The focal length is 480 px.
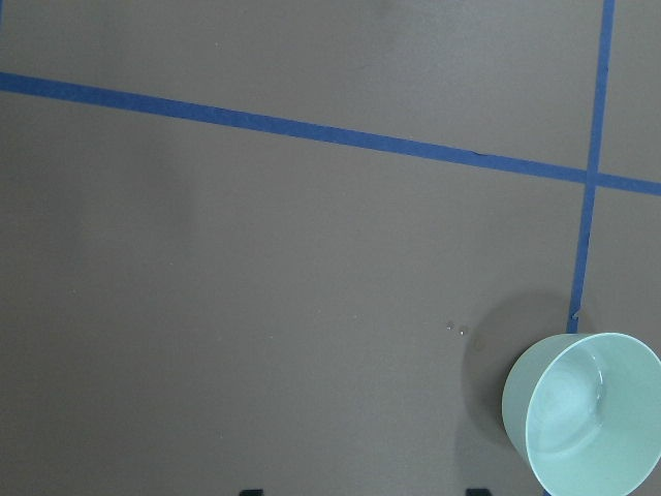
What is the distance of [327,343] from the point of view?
12.55 inches

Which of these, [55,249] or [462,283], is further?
[462,283]

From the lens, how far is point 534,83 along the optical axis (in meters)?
0.342

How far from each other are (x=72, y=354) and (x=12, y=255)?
6.6cm

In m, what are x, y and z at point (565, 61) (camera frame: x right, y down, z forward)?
(0.170, -0.137, 0.347)

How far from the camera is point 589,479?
33.8 cm

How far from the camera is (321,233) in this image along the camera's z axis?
0.313 metres

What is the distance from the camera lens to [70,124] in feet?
0.901

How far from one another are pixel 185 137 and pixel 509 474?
331mm

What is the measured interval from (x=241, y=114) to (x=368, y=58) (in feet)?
0.299

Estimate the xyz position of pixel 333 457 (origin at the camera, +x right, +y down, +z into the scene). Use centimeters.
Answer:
(0.2, 14.0, 32.5)

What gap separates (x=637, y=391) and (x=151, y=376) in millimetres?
339

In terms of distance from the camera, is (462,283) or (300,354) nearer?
(300,354)

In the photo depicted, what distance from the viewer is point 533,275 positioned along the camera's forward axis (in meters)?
0.352

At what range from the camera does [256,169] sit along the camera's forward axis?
30.1 centimetres

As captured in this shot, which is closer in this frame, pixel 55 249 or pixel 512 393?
pixel 55 249

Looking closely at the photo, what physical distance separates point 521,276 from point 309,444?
191 millimetres

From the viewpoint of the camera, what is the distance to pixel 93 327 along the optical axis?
0.935 feet

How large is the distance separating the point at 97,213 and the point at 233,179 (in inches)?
3.22

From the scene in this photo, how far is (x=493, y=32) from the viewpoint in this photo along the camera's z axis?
33.2cm

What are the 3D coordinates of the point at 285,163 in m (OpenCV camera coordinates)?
(-0.029, -0.055, 0.305)
